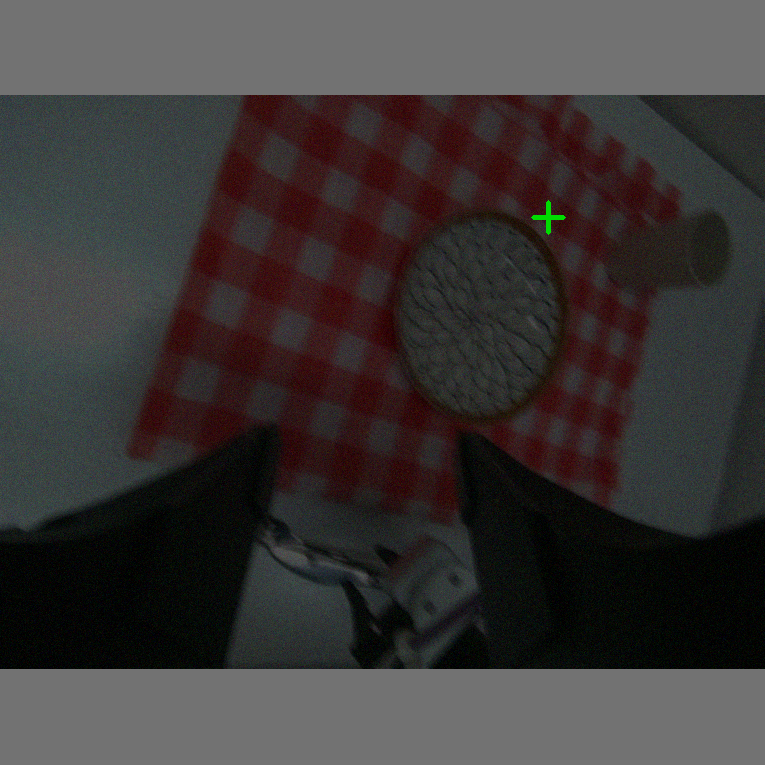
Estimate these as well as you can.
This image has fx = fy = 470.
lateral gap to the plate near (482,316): right 10.5 centimeters
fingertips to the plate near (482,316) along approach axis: 27.8 centimeters
